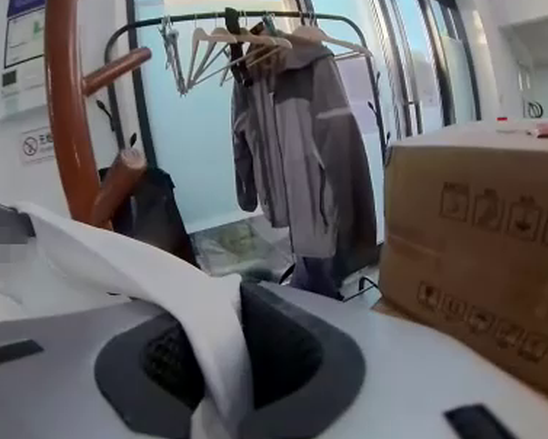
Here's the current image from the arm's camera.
Question: Compute the depth of the rack at (64, 38) in camera coordinates. In centimeters, please. Leave out the unit.
Answer: 8.6

Question: Determine whether the surface at (95, 178) is located at a distance greater than 10 cm from the camera. True or false?
Answer: true

Question: From where this photo was taken, how far away is the surface at (319, 9) (centimeters)? Leave out the unit.
Answer: 99.3

Question: How far does the surface at (95, 178) sit from the rack at (64, 38) (centimeters)? Leave out the unit.
Answer: 12.3

Question: Need the farther of the surface at (169, 147) and the surface at (393, 157) from the camera.
Answer: surface at (169, 147)

Question: Please verify whether the lens is less than 100 cm from the surface at (364, 175). True or false?
Answer: true

Question: Along the viewing direction, how far away is the surface at (95, 210) (centimeters)? Leave out the unit.
Answer: 13.3

Question: Find the distance between the surface at (186, 5) and the camera. In centimeters, please. Leave out the unit.
Answer: 72.8

